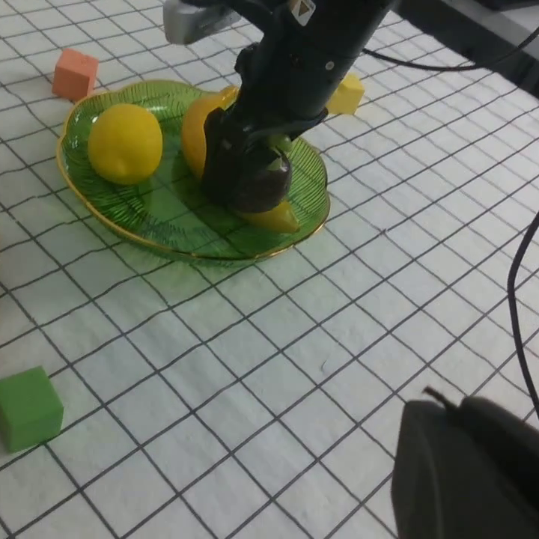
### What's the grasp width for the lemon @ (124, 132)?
approx. 6.5 centimeters

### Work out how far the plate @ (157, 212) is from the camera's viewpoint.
approx. 60.6 centimeters

